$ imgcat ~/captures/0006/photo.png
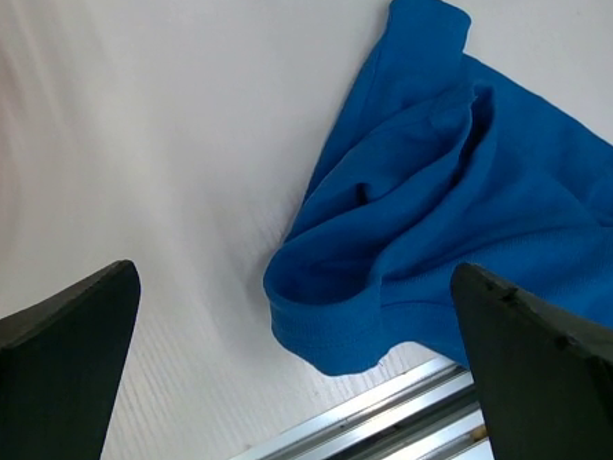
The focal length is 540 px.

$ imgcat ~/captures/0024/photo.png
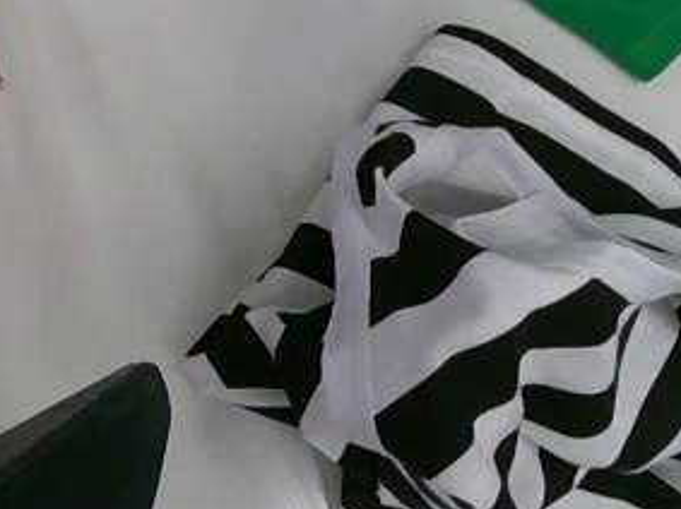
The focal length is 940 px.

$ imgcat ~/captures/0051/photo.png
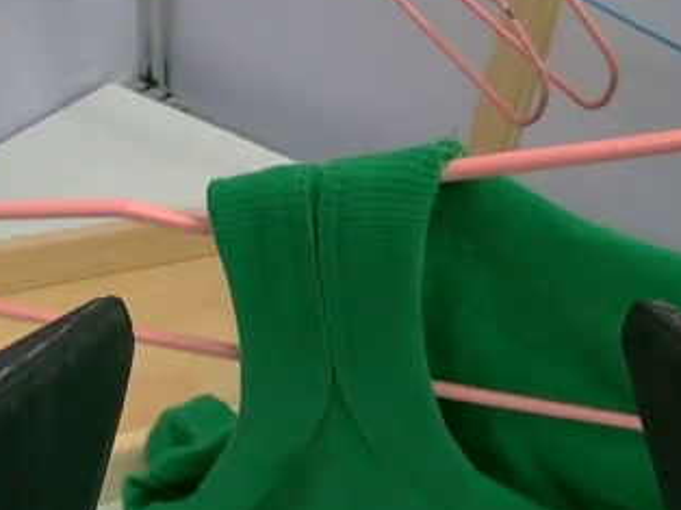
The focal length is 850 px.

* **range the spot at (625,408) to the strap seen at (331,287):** 3 in.
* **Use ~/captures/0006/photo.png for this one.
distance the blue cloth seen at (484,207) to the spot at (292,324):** 5 in.
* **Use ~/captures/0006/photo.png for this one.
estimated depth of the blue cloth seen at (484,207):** 13 in.
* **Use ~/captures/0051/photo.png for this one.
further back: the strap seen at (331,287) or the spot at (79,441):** The strap seen at (331,287).
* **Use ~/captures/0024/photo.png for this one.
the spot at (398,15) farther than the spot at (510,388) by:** 7 in.
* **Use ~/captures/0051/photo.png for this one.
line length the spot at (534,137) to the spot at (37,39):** 21 in.
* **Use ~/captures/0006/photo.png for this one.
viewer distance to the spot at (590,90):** 14 in.
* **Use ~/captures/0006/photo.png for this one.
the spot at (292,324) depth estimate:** 11 in.
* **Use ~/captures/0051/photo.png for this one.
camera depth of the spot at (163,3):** 39 in.
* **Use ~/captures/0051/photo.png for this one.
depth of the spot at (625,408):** 8 in.
